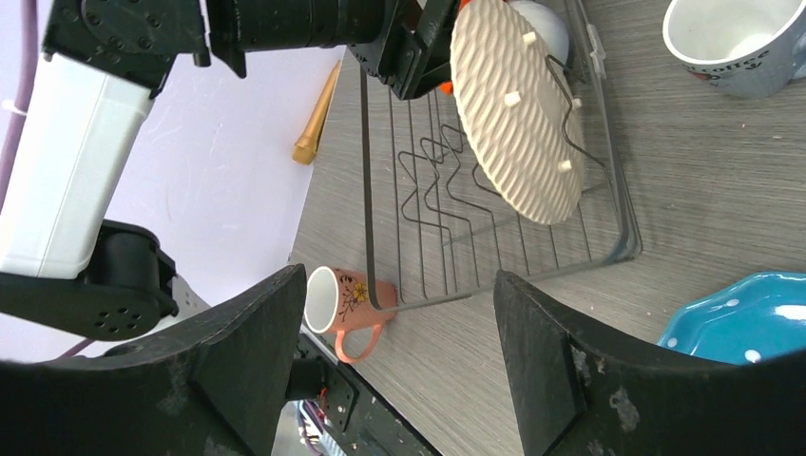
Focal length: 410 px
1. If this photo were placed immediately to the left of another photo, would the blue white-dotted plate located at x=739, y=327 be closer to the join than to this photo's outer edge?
yes
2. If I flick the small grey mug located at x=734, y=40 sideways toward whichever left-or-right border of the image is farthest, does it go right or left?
left
